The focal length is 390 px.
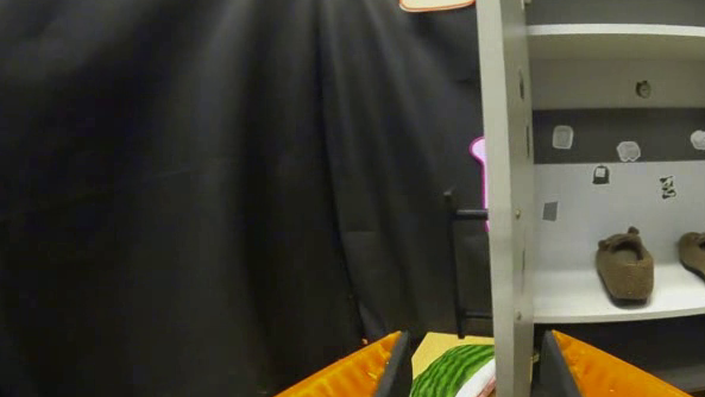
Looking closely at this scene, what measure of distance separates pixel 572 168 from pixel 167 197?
718mm

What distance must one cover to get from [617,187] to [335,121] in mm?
617

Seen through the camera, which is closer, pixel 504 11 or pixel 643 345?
pixel 504 11

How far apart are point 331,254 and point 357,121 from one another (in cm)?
33.8

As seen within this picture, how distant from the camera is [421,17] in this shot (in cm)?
72.4

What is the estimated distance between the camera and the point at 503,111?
0.205 metres

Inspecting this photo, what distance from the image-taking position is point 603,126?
0.592m

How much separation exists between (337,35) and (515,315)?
0.749 m

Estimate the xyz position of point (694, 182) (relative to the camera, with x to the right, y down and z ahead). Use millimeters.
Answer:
(659, -24, 521)

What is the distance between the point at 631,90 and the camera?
54.4 centimetres

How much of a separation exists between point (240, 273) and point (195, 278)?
9.2 centimetres

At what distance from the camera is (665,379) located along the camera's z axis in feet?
1.305

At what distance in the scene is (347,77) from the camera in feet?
2.606

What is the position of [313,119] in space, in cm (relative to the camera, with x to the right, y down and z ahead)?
(-9.1, -18.9, 80.8)

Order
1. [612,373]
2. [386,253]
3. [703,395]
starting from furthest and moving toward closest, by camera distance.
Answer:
1. [386,253]
2. [703,395]
3. [612,373]

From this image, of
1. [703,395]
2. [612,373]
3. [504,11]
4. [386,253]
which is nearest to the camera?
[612,373]

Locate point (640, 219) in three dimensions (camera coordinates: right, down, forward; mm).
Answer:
(563, 59, 598)

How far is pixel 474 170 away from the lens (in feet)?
2.541

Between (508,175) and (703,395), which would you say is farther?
(703,395)

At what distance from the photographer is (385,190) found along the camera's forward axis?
84.7 centimetres

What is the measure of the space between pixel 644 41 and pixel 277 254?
2.417 ft

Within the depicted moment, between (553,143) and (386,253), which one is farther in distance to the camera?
(386,253)

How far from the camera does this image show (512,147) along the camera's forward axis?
228mm
